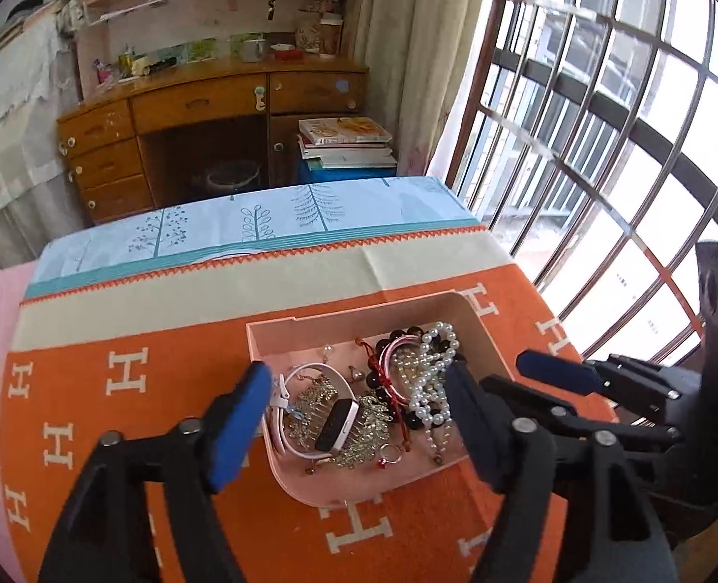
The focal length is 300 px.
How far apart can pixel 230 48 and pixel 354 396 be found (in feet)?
5.124

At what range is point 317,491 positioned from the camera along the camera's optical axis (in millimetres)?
172

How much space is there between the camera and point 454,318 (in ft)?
0.831

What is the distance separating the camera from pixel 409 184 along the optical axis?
0.440m

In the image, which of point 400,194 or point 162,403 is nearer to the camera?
point 162,403

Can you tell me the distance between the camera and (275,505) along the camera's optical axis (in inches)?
6.40

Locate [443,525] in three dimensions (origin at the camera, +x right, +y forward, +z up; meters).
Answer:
(0.060, 0.163, -0.170)

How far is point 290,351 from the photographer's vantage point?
236mm

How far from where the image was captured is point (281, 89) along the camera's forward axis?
81.7 cm

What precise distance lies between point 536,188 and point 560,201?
279 mm

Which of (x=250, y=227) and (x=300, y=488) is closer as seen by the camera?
(x=300, y=488)

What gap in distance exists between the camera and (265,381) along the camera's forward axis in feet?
0.348

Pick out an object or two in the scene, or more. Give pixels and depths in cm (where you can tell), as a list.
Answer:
- pale blue cloth (249, 223): 33.9 cm
- small ring (389, 451)
- barred window (613, 144)
- pink tray (352, 488): 17.7 cm
- pink smartwatch (335, 424): 18.7 cm
- wooden desk (209, 120): 81.2 cm

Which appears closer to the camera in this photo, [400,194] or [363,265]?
[363,265]

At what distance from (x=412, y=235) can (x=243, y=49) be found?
101.3cm

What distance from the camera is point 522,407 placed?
11.4 centimetres

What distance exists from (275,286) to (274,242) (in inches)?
2.56

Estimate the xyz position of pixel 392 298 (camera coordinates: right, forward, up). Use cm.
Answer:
(3.2, 29.0, -0.6)
